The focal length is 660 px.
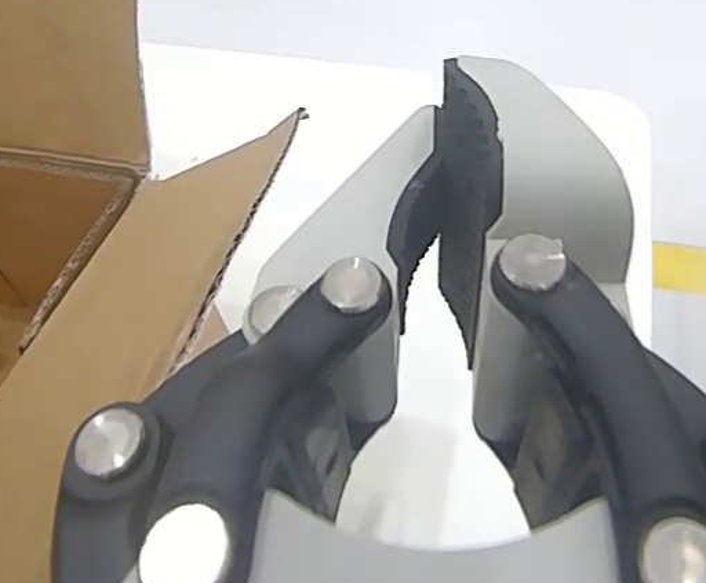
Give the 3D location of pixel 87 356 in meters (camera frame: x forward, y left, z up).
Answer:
(0.259, 0.093, -0.021)

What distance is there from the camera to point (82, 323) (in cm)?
27.8

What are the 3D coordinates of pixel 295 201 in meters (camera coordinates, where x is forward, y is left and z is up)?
(0.531, 0.049, 0.068)

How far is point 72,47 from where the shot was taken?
0.314 metres

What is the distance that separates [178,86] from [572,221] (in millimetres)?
600

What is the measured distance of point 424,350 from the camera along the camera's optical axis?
0.445 meters

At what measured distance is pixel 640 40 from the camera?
1.467m

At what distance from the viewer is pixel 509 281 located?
0.287ft

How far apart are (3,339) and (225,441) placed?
1.534ft

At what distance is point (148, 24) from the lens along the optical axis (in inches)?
69.75

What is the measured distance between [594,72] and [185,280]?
4.627 ft

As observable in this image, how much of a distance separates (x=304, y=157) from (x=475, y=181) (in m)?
0.461

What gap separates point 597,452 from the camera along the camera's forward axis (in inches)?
2.97

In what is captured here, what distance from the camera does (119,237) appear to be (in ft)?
1.020

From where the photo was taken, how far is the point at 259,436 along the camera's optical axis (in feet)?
0.258

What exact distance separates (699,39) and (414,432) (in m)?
1.457

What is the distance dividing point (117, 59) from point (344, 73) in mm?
330

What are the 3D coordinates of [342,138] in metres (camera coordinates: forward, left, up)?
(0.564, 0.015, 0.126)
